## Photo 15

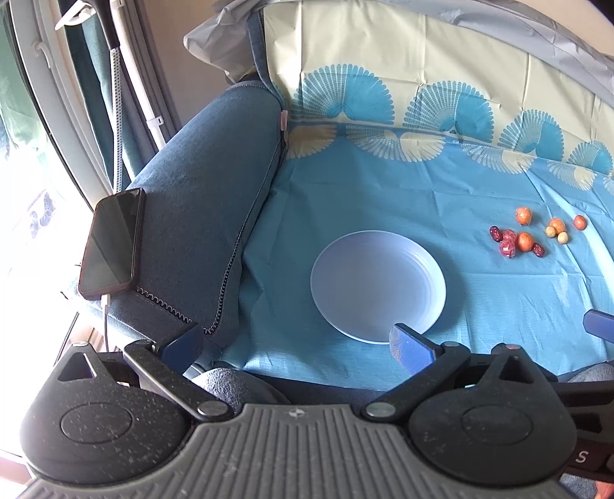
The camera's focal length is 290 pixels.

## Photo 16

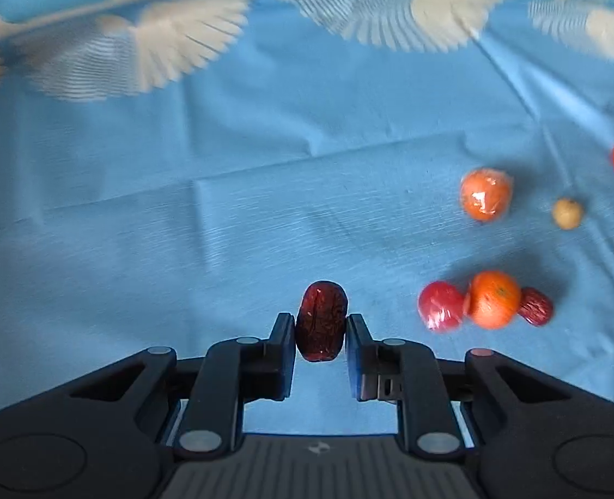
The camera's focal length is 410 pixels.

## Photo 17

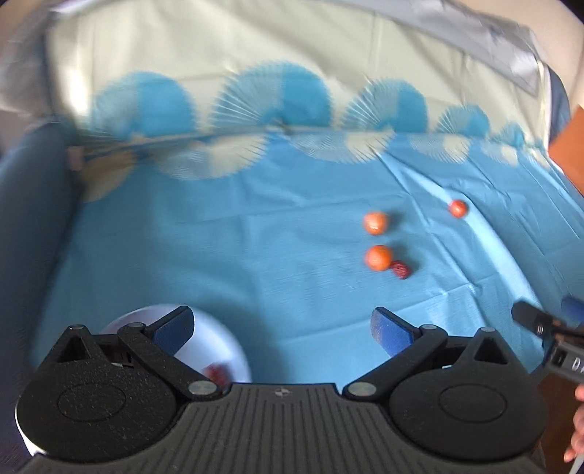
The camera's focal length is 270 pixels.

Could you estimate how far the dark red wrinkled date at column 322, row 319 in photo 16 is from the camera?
5.5 inches
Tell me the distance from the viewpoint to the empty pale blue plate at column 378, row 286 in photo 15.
15.8 inches
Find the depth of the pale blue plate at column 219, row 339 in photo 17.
11.0 inches
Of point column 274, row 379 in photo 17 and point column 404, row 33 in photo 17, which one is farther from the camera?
Point column 404, row 33 in photo 17
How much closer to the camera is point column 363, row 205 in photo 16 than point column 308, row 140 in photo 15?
16.6 inches
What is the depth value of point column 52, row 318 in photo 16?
9.0 inches
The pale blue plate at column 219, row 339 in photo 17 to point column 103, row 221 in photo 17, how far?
12.6 inches
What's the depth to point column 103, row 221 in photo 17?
16.1 inches
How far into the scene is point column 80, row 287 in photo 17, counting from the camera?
12.6 inches
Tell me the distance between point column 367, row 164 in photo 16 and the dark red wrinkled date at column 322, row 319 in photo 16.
7.1 inches
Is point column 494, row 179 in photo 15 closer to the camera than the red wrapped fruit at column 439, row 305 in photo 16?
No
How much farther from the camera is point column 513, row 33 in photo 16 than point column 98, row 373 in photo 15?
12.5 inches
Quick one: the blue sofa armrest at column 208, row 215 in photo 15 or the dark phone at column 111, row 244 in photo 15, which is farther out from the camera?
The blue sofa armrest
